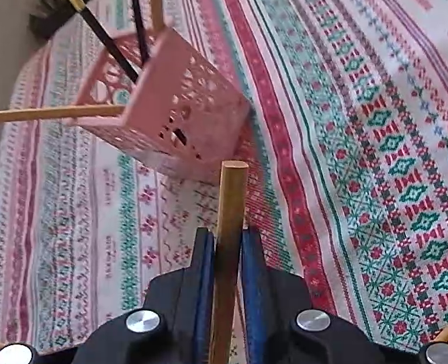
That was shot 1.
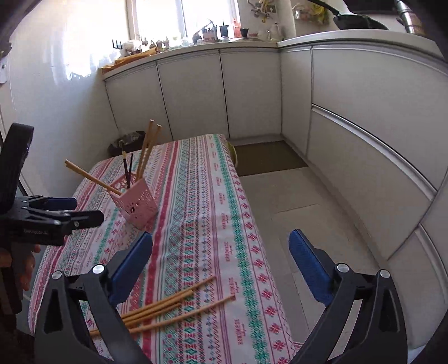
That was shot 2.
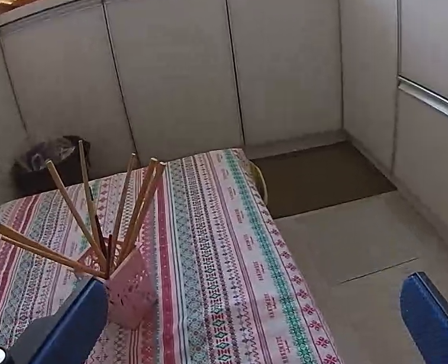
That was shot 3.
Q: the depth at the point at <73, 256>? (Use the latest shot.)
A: 59.8 cm
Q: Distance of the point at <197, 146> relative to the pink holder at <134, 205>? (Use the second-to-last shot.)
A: 37.2 cm
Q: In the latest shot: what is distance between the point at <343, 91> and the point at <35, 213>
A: 111.0 cm
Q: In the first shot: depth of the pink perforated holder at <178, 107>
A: 25.2 cm
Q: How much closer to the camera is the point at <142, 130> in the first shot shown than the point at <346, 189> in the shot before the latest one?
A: 36.5 cm
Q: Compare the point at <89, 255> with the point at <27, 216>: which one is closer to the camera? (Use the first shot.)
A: The point at <89, 255>
